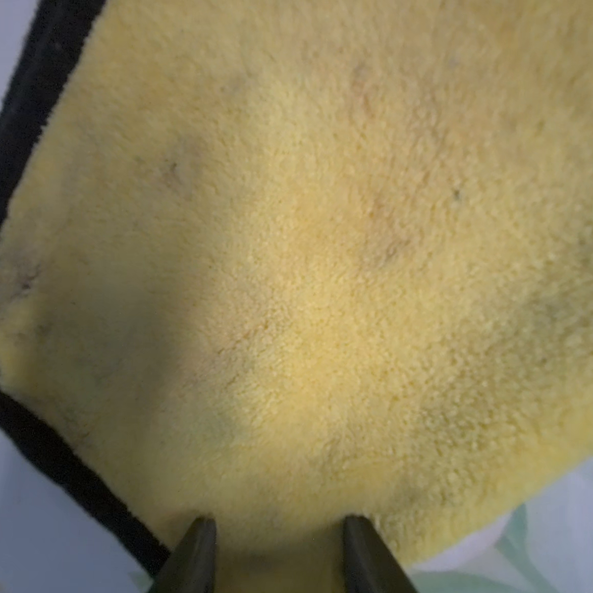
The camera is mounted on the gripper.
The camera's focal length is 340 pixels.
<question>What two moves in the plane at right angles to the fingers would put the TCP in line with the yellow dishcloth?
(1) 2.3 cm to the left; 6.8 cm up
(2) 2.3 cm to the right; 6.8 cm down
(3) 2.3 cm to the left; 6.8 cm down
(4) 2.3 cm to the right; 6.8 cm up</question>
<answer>(4) 2.3 cm to the right; 6.8 cm up</answer>
